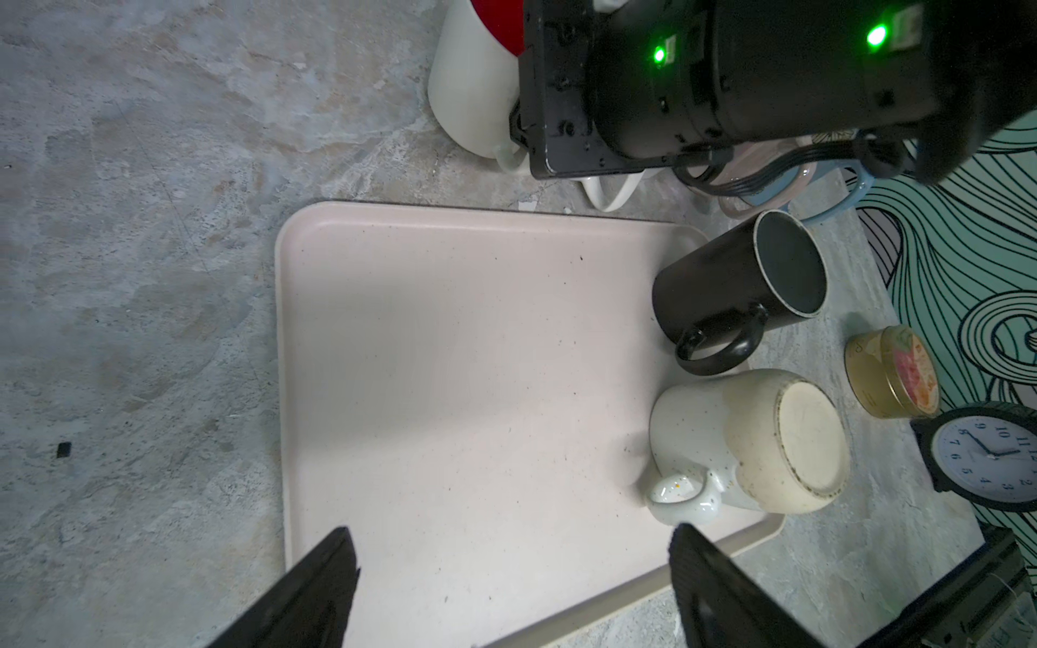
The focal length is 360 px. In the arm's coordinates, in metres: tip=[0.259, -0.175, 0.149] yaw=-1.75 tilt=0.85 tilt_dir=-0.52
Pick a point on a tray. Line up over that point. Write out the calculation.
Tray: at (477, 360)
Spot straight below the gripper: (422, 497)
Gap right in the picture ≈ 0.031 m
Gap up in the picture ≈ 0.081 m
Picture right, in the arm's axes = (cos(yaw), sin(yaw)) = (cos(-1.75), sin(-1.75)) = (-0.178, -0.984)
Picture up, in the arm's axes = (-sin(yaw), cos(yaw)) = (0.984, -0.178)
Move = gap right * picture right + gap up * picture up = 0.031 * (-0.178, -0.984) + 0.081 * (0.984, -0.178) = (0.074, -0.045) m
New position = tip + move = (0.259, -0.175) + (0.074, -0.045) = (0.333, -0.220) m
Distance to move = sqrt(0.074^2 + (-0.045)^2) = 0.087 m
Lined up to begin with (within 0.02 m)? 0.087 >= 0.02, so no
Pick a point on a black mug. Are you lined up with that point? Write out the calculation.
Black mug: at (751, 284)
Spot straight below the gripper: (422, 497)
Gap right in the picture ≈ 0.201 m
Gap up in the picture ≈ 0.127 m
Picture right, in the arm's axes = (cos(yaw), sin(yaw)) = (cos(-1.75), sin(-1.75)) = (-0.178, -0.984)
Picture up, in the arm's axes = (-sin(yaw), cos(yaw)) = (0.984, -0.178)
Move = gap right * picture right + gap up * picture up = 0.201 * (-0.178, -0.984) + 0.127 * (0.984, -0.178) = (0.089, -0.220) m
New position = tip + move = (0.259, -0.175) + (0.089, -0.220) = (0.348, -0.395) m
Distance to move = sqrt(0.089^2 + (-0.220)^2) = 0.237 m
Lined up (within 0.02 m)? 0.237 >= 0.02, so no
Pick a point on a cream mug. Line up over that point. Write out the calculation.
Cream mug: at (747, 437)
Spot straight below the gripper: (422, 497)
Gap right in the picture ≈ 0.180 m
Gap up in the picture ≈ 0.032 m
Picture right, in the arm's axes = (cos(yaw), sin(yaw)) = (cos(-1.75), sin(-1.75)) = (-0.178, -0.984)
Picture up, in the arm's axes = (-sin(yaw), cos(yaw)) = (0.984, -0.178)
Move = gap right * picture right + gap up * picture up = 0.180 * (-0.178, -0.984) + 0.032 * (0.984, -0.178) = (-0.001, -0.183) m
New position = tip + move = (0.259, -0.175) + (-0.001, -0.183) = (0.258, -0.358) m
Distance to move = sqrt((-0.001)^2 + (-0.183)^2) = 0.183 m
Lined up to begin with (within 0.02 m)? 0.183 >= 0.02, so no
